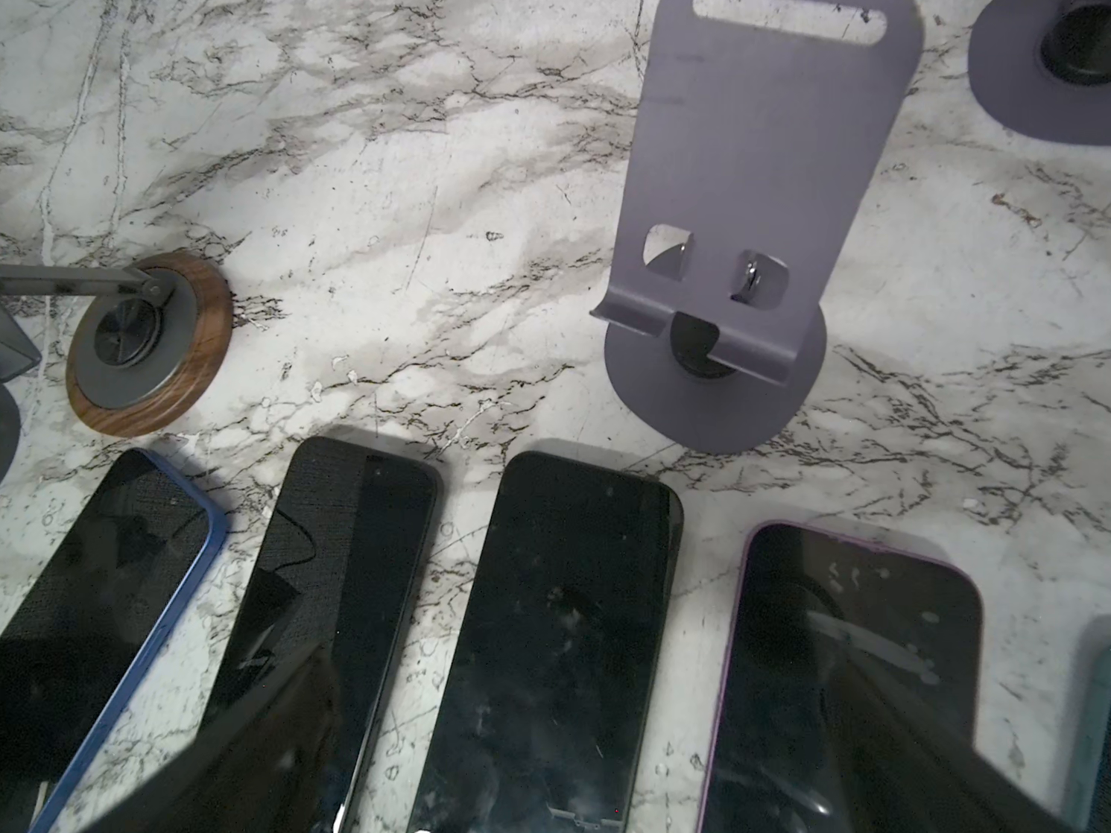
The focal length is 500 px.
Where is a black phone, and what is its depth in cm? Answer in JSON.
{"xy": [331, 589], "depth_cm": 20.2}
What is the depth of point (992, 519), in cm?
17.0
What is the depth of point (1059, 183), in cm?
19.8
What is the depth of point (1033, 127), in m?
0.206
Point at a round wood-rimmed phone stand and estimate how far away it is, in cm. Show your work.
Location: (147, 354)
Endpoints: (75, 412), (224, 281)
Size in the image = √((224 − 75)² + (412 − 281)²) = 198 px
Real size ≈ 9.6 cm
Depth = focal length × real size / size in the image = 500 × 9.6 / 198 = 24.2 cm
